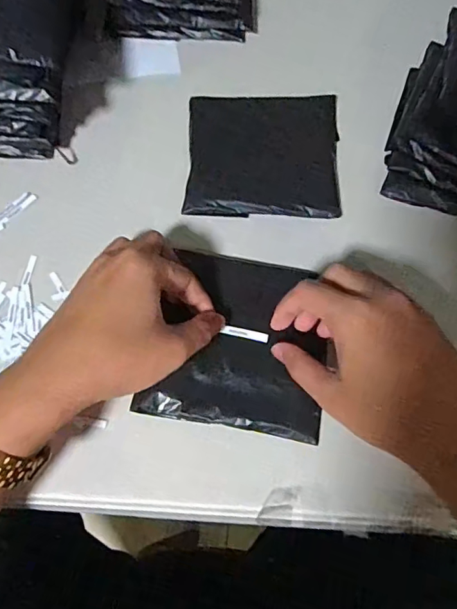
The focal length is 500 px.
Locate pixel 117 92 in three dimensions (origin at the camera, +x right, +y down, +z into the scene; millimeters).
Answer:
(-104, -198, 471)

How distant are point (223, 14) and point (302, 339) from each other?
0.324 metres

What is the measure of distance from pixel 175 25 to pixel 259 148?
0.509 feet

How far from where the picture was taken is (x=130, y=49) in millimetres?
489

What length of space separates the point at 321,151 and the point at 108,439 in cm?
30.0

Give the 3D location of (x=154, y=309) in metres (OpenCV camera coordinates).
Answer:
(-0.046, 0.004, 0.312)

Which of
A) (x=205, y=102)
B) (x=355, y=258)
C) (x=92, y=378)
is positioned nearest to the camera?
(x=92, y=378)

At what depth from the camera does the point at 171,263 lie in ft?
1.106

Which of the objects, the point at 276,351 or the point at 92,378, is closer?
the point at 92,378

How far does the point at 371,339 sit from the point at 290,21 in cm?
45.7

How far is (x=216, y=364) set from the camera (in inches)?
14.33

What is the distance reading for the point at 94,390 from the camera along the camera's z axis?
0.930 ft

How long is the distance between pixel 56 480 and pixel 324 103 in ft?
1.278

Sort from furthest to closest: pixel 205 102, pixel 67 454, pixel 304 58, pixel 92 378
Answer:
pixel 304 58
pixel 205 102
pixel 67 454
pixel 92 378

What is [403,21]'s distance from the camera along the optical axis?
57.4 centimetres

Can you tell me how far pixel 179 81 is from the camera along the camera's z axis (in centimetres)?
48.1

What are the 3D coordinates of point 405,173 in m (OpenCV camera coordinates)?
(0.148, -0.110, 0.417)

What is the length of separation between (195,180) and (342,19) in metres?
0.321

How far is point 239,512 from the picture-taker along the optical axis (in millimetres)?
348

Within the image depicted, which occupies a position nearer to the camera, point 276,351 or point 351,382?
point 351,382

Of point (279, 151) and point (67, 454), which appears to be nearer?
point (67, 454)

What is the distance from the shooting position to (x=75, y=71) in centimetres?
47.1

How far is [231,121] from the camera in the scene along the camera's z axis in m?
0.453
